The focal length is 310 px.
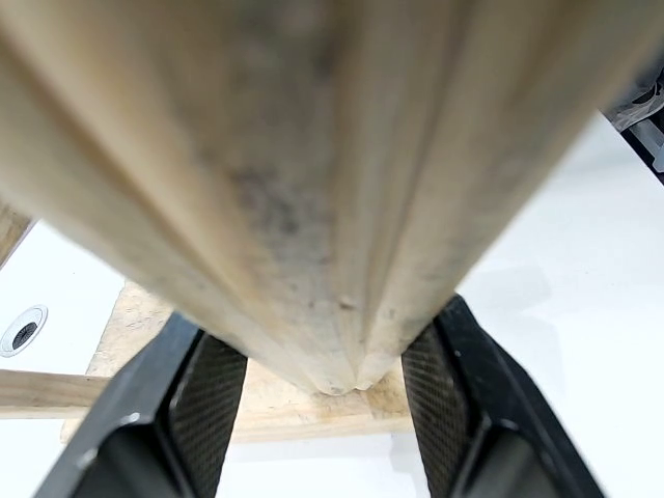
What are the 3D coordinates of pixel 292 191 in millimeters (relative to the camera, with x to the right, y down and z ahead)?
(-5, -10, 42)

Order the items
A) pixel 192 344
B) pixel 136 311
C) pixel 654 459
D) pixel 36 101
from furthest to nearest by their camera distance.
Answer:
pixel 136 311 → pixel 654 459 → pixel 192 344 → pixel 36 101

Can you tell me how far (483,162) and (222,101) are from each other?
32 millimetres

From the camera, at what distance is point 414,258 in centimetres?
5.3

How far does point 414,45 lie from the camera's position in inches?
1.23

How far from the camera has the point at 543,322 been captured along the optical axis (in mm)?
169

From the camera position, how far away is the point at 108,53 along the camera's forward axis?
0.032 metres

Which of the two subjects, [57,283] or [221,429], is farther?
[57,283]

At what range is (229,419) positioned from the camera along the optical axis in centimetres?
7.4

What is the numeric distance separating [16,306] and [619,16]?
446mm

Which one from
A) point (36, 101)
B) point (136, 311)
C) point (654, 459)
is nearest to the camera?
point (36, 101)

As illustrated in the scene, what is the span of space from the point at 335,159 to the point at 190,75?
1.8cm

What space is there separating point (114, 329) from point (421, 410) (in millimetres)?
232

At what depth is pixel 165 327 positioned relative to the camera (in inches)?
2.59

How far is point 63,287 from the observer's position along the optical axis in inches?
12.02

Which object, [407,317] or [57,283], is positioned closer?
[407,317]

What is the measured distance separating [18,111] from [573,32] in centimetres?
6.0

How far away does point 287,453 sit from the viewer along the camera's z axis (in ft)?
0.512

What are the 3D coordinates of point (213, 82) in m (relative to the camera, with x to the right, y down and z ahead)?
(-0.012, -0.019, 0.033)

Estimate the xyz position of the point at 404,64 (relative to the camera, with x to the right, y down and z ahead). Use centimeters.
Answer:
(0.7, -2.1, 3.2)

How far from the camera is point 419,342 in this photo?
0.068m

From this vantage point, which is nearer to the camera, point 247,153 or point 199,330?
point 247,153

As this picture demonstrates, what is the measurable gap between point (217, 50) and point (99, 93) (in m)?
0.015
